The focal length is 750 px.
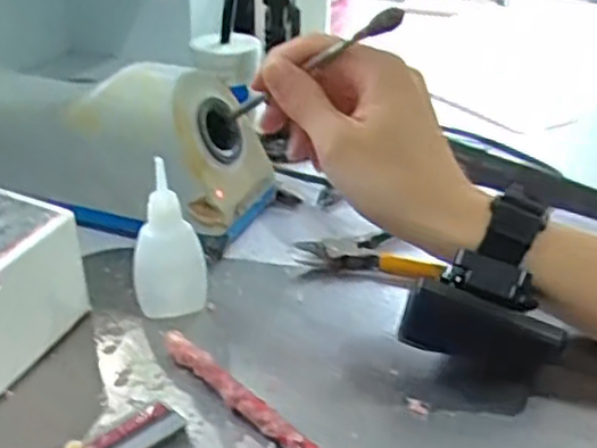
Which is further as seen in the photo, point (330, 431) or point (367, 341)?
point (367, 341)

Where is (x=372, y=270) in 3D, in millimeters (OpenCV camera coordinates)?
(43, 27, 432)

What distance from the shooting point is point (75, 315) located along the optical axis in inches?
14.81

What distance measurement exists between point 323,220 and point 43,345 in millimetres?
203

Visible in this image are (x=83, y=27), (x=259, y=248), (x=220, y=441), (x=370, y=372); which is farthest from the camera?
(x=83, y=27)

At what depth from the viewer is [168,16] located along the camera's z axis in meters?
0.757

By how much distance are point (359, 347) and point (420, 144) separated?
10.4 cm

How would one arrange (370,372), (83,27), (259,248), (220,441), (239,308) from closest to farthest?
(220,441), (370,372), (239,308), (259,248), (83,27)

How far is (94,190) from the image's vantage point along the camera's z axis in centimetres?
46.1

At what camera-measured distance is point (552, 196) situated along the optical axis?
1.617 ft

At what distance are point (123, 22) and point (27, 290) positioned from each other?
1.698 ft

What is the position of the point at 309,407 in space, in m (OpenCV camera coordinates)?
(0.005, 0.082, 0.333)

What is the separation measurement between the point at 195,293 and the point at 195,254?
0.022 m

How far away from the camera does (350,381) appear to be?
34.6cm

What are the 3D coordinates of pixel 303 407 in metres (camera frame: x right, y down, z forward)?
(0.002, 0.082, 0.333)

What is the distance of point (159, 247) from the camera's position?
37.2 cm

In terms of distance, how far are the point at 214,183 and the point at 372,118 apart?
4.38 inches

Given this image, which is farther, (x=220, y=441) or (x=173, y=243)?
(x=173, y=243)

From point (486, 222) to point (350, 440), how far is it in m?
0.122

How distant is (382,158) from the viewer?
0.352 metres

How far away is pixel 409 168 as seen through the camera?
34.9cm

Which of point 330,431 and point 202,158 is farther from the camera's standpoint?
point 202,158

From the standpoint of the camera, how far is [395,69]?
0.373m
